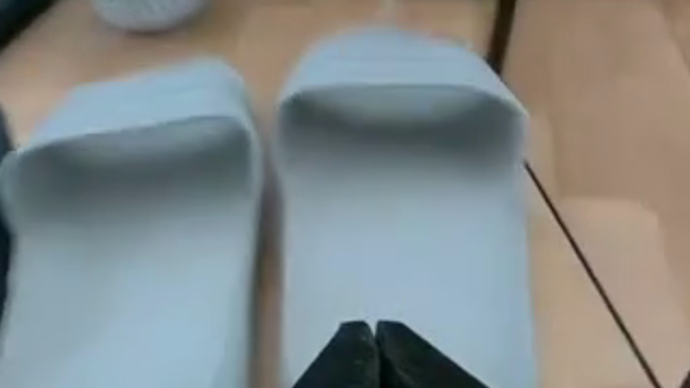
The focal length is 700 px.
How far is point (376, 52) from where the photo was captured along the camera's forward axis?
0.33 m

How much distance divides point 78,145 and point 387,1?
0.41 meters

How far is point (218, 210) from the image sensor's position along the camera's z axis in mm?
270

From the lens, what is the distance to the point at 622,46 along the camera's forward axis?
1.750ft

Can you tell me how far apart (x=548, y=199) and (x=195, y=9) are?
1.178ft

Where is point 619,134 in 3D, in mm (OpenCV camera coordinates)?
(167, -36, 441)

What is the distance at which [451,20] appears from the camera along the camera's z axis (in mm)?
586

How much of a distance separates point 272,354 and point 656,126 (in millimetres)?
316

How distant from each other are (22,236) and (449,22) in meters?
0.41

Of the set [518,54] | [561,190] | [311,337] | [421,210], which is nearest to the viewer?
[311,337]

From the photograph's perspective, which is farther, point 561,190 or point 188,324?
point 561,190

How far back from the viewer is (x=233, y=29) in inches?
23.63

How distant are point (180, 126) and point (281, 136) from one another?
42mm

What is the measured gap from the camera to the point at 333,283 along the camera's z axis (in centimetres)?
24.3

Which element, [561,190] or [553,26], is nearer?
[561,190]

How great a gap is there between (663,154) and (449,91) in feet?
0.64

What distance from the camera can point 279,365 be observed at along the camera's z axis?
8.85 inches

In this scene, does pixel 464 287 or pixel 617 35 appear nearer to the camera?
pixel 464 287

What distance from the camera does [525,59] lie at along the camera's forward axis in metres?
0.53

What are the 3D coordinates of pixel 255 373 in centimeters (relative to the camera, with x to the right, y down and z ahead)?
(-3.0, 6.0, 22.7)

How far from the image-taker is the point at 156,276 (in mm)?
245

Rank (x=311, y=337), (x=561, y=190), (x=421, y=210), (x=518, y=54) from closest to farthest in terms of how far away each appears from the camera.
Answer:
(x=311, y=337), (x=421, y=210), (x=561, y=190), (x=518, y=54)

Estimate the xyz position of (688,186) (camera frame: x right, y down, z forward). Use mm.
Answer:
(188, -4, 396)
